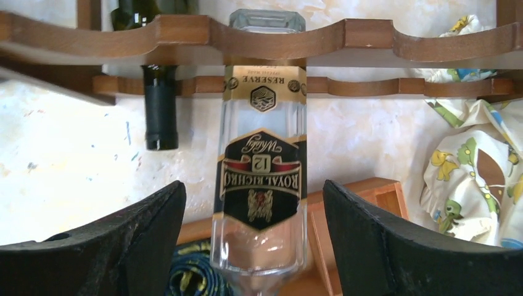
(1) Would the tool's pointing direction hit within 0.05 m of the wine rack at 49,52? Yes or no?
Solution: No.
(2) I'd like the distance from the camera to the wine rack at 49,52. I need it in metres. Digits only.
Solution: 0.140
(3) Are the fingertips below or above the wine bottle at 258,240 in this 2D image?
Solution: Above.
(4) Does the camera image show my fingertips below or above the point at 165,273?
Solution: Above.
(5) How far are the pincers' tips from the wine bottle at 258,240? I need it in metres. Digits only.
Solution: 0.045
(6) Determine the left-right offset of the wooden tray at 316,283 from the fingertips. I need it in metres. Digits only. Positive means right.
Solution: 0.059
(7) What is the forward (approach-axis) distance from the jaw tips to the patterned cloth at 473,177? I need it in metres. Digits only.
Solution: 0.047
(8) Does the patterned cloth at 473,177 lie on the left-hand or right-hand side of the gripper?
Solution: right
